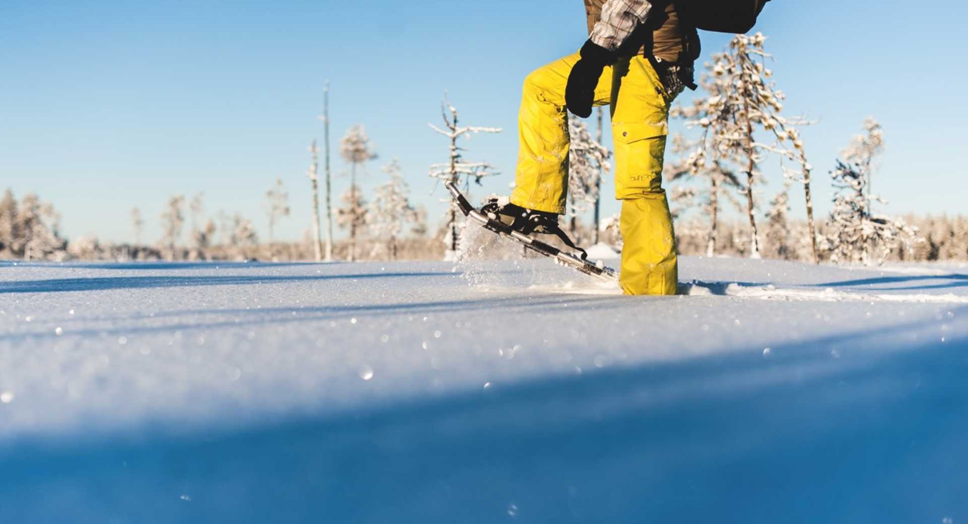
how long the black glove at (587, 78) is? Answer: 0.23 m.
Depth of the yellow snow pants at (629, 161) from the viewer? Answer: 2.60 m.
